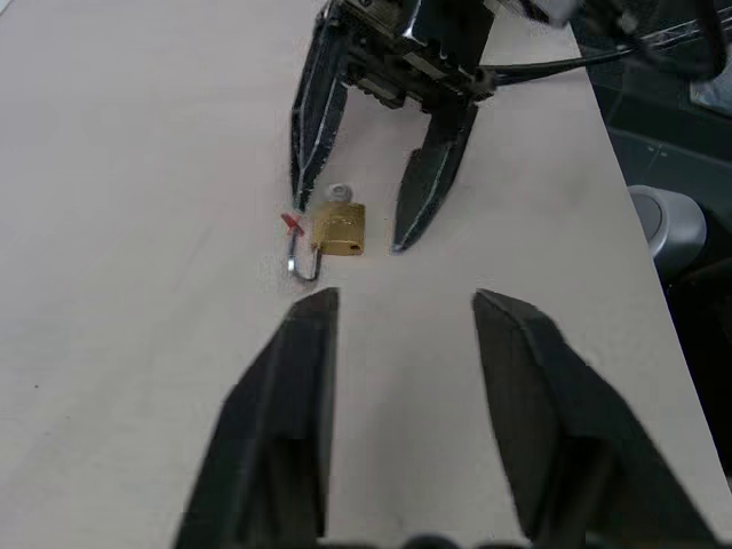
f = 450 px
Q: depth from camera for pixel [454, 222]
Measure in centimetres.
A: 20.7
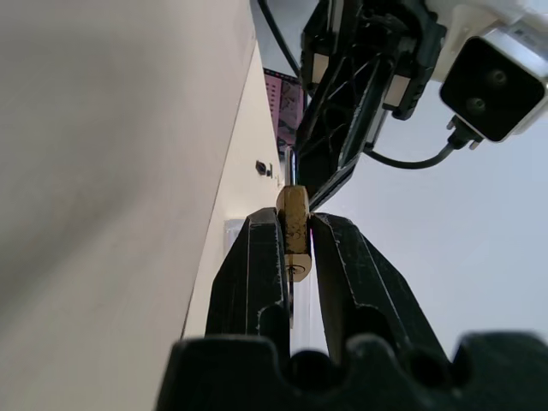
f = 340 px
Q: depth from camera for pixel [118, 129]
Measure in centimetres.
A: 19.5
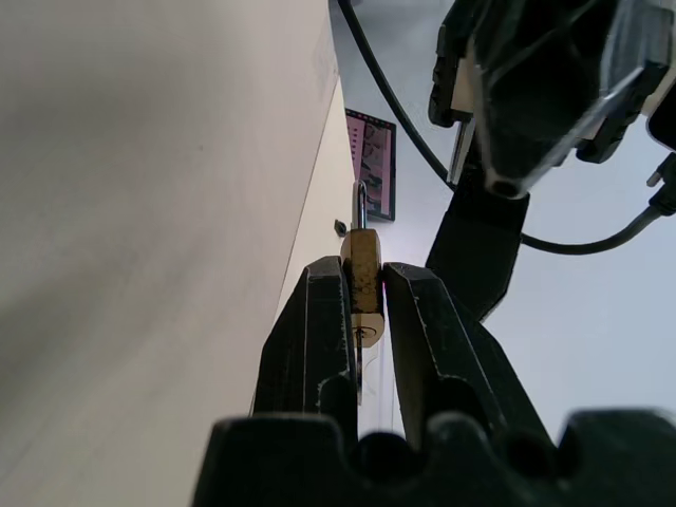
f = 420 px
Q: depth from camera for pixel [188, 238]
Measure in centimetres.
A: 20.5
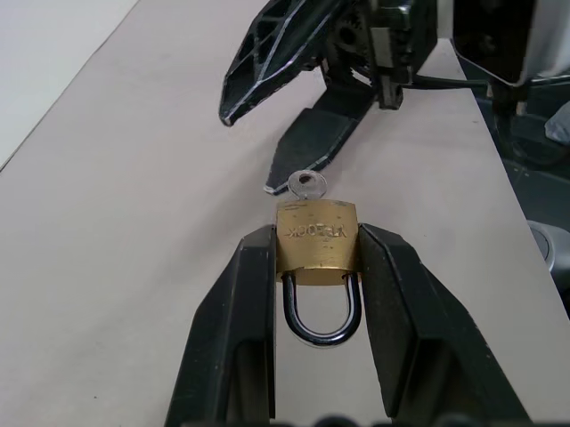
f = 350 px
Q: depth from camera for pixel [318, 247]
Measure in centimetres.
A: 9.3
